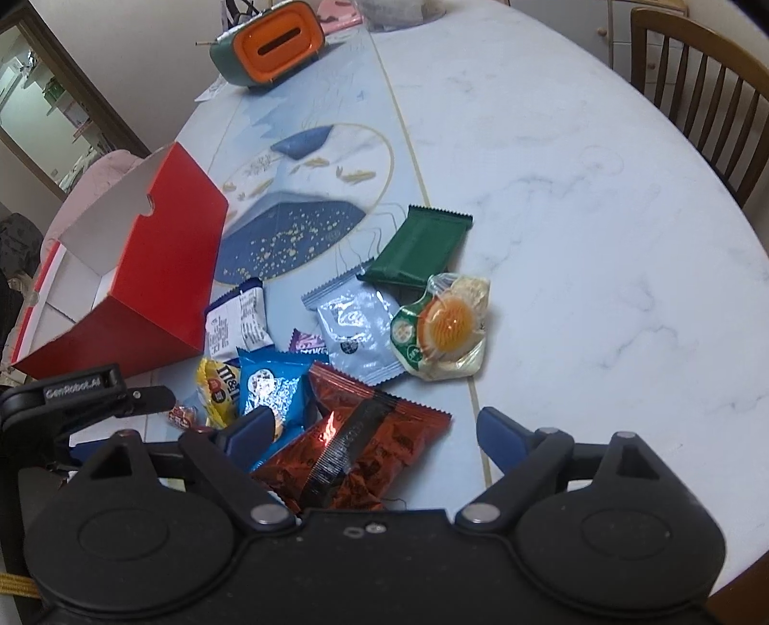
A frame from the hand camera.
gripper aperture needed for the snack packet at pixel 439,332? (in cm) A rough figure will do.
5

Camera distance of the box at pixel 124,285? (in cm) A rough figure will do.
21

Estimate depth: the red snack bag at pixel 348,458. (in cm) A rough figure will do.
15

